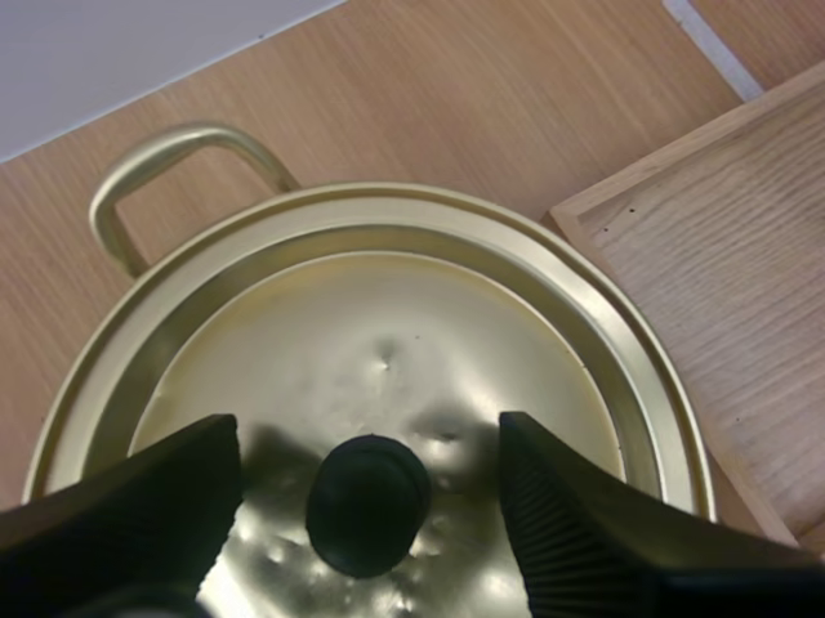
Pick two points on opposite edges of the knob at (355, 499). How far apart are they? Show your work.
Actual size ≈ 2.4 cm
Edge pixels: (315, 480), (418, 531)
Apparent size = √((418 − 315)² + (531 − 480)²) = 115 px
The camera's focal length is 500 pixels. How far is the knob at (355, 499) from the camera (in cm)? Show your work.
Depth = focal length × actual size ÷ apparent size = 500 × 2.4 ÷ 115 = 10.4 cm
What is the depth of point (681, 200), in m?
0.217
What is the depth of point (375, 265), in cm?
14.7
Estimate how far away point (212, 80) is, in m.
0.236
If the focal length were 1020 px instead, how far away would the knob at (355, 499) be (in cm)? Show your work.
Depth = focal length × actual size ÷ apparent size = 1020 × 2.4 ÷ 115 = 21.3 cm
